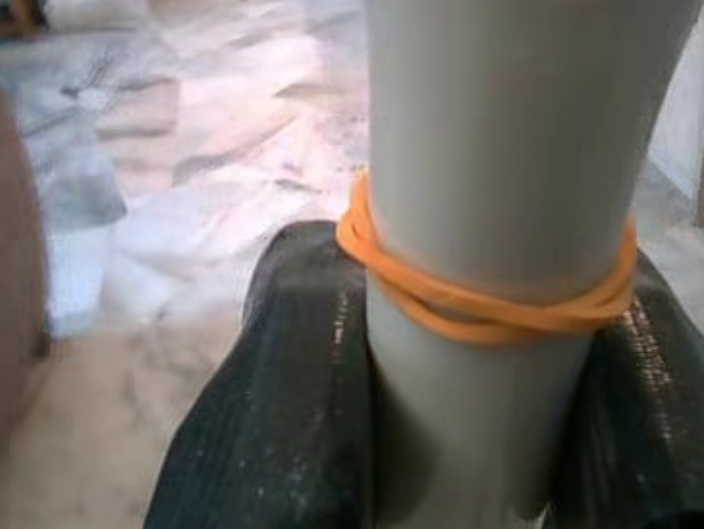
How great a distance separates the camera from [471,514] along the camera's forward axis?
0.260ft

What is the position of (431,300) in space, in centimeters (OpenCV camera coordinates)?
(0.6, 0.3, 6.0)

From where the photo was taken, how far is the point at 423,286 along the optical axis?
0.194 ft

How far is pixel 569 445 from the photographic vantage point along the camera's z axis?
83 mm

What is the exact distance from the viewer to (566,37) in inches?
2.74

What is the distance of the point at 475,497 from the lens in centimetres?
7.7

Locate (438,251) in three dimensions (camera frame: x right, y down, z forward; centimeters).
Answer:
(0.7, -0.1, 5.9)

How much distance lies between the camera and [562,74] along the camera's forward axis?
0.234 ft

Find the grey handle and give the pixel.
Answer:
[512,228]

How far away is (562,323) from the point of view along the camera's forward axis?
0.062 metres

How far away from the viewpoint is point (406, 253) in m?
0.061
